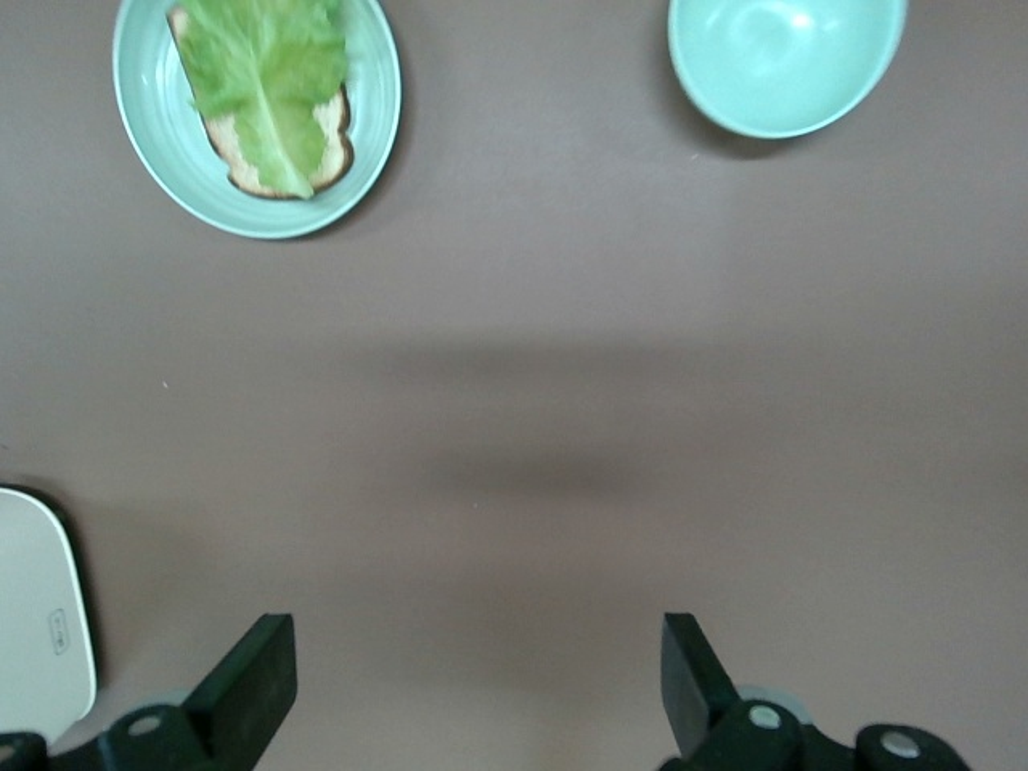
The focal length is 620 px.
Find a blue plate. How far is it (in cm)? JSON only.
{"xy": [773, 68], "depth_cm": 40.9}
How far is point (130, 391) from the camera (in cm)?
50.7
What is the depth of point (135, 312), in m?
0.491
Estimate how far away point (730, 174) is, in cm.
44.0
